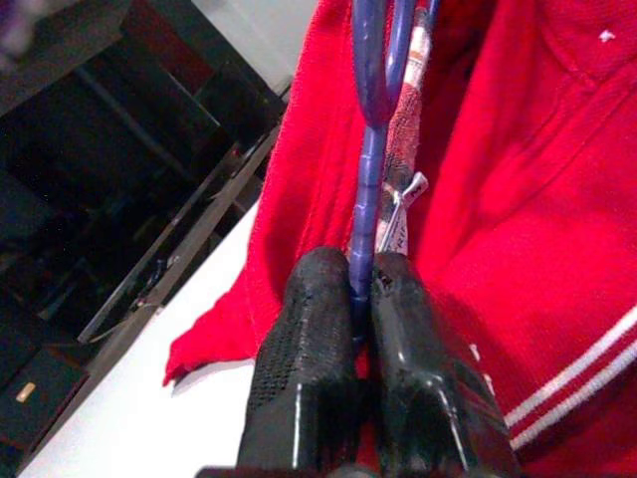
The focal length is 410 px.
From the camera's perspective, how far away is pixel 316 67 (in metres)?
0.119

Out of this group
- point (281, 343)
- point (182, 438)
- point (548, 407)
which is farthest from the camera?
point (182, 438)

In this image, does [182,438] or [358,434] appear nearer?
[358,434]

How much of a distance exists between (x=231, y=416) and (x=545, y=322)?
280 mm

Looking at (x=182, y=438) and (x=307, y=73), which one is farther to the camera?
(x=182, y=438)

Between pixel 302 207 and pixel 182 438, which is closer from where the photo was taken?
pixel 302 207

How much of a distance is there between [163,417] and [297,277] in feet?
1.315

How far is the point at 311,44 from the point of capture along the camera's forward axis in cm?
12.0

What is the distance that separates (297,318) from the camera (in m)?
0.067

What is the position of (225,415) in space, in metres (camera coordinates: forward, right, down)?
(0.324, -0.079, 0.142)

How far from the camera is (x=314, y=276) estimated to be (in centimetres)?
7.6

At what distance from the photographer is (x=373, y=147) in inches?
2.95

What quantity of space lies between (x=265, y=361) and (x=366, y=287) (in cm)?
2.6

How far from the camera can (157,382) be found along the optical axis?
1.582 feet

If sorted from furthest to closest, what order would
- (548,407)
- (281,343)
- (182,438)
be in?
(182,438) → (548,407) → (281,343)

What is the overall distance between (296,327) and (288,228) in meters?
0.055

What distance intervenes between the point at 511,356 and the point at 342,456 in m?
0.056

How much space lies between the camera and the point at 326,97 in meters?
0.119

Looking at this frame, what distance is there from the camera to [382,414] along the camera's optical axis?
0.065 m

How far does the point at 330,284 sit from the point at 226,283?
49.7 centimetres

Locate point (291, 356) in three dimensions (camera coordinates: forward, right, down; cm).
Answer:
(6.0, -0.5, 1.7)

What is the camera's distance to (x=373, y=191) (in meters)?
0.077

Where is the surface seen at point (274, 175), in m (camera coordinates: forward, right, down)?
(0.117, -0.014, -0.019)
